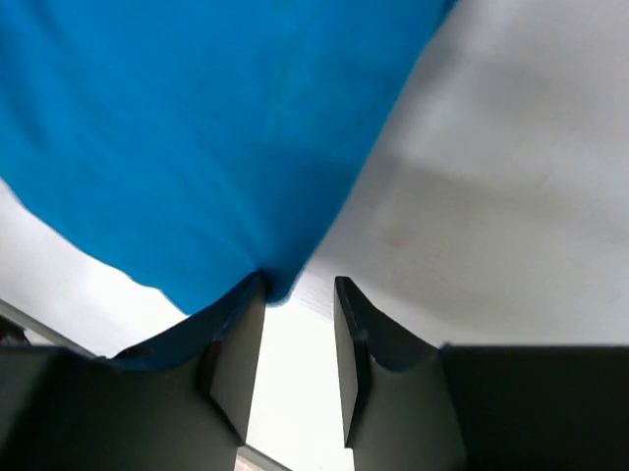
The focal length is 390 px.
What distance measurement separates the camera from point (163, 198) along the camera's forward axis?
0.18m

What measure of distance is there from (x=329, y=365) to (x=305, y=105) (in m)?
0.16

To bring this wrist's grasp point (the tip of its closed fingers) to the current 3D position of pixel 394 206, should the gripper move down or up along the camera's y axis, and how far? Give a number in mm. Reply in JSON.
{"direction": "up", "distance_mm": 30}

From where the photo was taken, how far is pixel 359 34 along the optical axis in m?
0.11

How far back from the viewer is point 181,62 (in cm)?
14.4

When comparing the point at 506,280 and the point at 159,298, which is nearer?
the point at 506,280

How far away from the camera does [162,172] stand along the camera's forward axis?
0.577 feet

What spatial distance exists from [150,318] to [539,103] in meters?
0.29

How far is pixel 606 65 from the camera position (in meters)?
0.10

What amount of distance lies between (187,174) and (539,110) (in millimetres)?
135

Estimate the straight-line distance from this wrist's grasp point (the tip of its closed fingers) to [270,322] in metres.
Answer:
0.09

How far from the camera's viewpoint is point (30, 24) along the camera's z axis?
16.8cm

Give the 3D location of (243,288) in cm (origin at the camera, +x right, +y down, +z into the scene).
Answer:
(-2.3, 1.5, 12.5)

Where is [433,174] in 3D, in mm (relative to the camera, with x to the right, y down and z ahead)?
(42, -24, 137)

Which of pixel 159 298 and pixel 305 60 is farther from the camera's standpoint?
pixel 159 298

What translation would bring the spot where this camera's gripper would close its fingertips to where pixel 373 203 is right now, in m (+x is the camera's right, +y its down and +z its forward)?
(0.030, -0.032, 0.004)

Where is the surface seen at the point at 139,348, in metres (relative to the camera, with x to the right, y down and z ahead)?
(-0.035, 0.022, 0.077)

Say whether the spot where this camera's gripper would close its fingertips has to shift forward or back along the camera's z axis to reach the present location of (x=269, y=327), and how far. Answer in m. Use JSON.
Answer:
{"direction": "forward", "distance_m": 0.086}

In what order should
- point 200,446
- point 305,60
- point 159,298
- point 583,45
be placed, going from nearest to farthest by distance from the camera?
1. point 200,446
2. point 583,45
3. point 305,60
4. point 159,298

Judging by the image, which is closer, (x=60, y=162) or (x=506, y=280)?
(x=506, y=280)

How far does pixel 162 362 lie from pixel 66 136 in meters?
0.18

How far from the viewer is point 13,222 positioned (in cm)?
30.1

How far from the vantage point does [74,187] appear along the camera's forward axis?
0.700 ft

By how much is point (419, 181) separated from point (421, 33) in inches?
1.97

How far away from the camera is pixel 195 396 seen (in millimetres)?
64

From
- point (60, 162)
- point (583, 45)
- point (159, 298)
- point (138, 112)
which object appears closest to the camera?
point (583, 45)

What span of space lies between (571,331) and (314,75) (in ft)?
0.45
